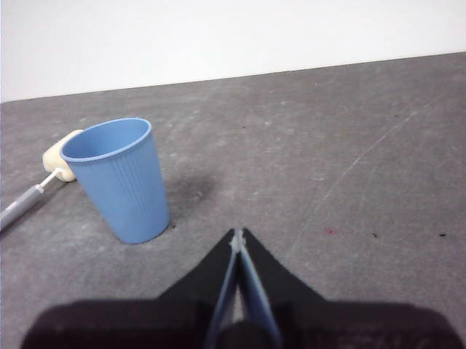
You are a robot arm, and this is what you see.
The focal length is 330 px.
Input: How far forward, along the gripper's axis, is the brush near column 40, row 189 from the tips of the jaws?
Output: 268mm
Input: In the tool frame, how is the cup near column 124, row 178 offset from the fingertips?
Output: Left 95mm, then down 32mm, then forward 142mm
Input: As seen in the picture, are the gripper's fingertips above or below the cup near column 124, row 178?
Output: Below
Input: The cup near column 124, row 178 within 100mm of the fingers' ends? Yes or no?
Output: No
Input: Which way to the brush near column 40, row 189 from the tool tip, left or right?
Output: Left
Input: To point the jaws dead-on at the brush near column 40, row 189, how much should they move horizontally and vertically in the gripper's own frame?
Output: Left 251mm, then down 98mm
